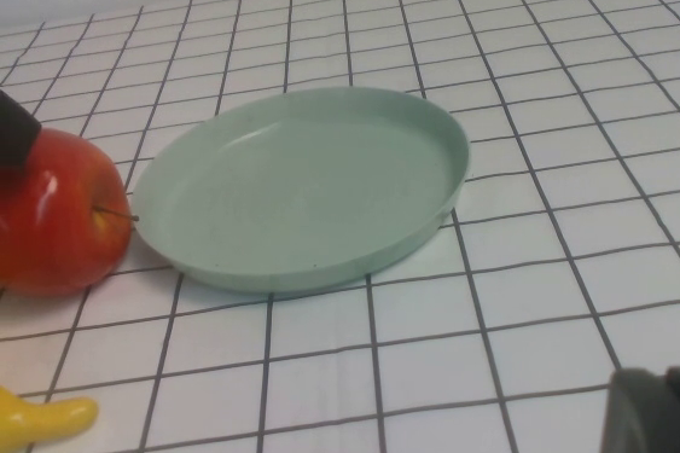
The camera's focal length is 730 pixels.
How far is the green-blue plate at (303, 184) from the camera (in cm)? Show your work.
Physical span ~ 18.6 cm
Edges: (140, 233), (469, 150)
Span in the image = sqrt((469 - 140)**2 + (233 - 150)**2) = 339 px
Depth = focal length * physical span / span in the image = 730 * 18.6 / 339 = 40.1 cm
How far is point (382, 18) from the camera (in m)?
0.60
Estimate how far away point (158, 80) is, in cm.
56.7
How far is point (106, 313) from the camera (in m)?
0.37
